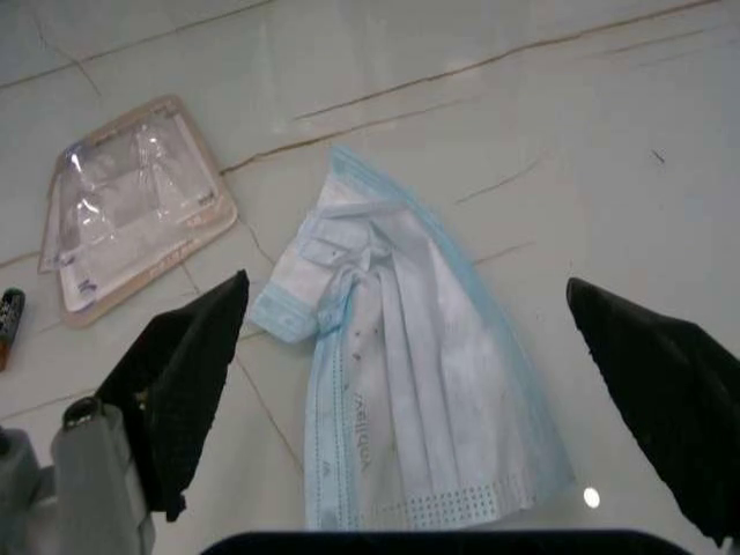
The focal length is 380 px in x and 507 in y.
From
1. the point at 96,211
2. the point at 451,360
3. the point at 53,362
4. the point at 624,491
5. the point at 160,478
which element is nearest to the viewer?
the point at 160,478

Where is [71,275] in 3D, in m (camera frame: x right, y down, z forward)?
(-0.179, -0.001, 0.224)

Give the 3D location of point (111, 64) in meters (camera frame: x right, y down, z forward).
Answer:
(-0.291, -0.183, 0.424)

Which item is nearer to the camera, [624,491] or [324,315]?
[624,491]

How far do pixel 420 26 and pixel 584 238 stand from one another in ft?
0.753

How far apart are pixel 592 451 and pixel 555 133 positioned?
15.4 centimetres

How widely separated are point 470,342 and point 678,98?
194 mm

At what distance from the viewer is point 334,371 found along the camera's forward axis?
16.4 centimetres

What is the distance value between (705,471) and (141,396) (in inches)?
4.43

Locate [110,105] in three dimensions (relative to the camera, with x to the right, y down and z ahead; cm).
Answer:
(-25.1, -12.7, 36.4)

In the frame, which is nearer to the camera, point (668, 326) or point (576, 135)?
point (668, 326)

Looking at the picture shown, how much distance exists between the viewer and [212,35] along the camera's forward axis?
0.417m

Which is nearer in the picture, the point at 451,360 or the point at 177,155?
the point at 451,360

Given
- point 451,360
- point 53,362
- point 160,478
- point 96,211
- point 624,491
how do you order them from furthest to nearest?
point 96,211
point 53,362
point 451,360
point 624,491
point 160,478

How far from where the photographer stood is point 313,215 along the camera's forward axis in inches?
8.79

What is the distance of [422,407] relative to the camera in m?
0.150

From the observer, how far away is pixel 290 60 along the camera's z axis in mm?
346

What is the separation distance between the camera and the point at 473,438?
142 millimetres

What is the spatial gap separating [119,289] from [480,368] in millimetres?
201

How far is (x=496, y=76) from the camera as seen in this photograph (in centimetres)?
27.5

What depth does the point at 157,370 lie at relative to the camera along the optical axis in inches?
3.10

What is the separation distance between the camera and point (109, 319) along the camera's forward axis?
0.688ft

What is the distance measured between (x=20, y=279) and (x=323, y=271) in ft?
0.685
